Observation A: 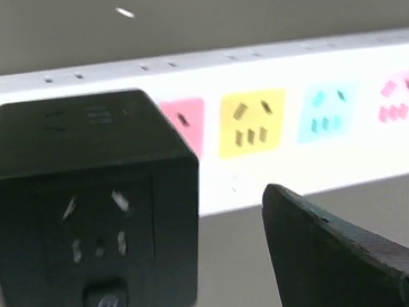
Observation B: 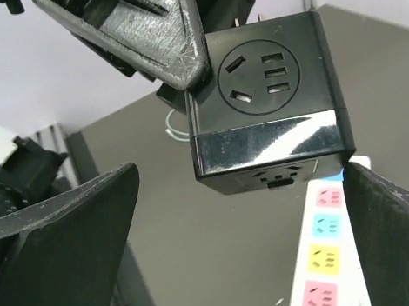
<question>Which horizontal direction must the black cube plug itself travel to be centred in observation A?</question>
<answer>Right.</answer>
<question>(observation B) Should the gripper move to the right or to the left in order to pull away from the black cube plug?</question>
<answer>Left.</answer>
